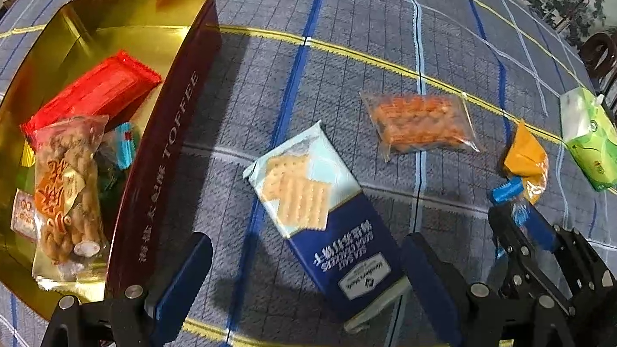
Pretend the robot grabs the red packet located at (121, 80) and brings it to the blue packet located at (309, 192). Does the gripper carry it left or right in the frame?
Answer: Right
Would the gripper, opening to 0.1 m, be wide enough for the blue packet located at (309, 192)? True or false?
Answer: True
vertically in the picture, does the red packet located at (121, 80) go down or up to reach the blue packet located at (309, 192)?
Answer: Down
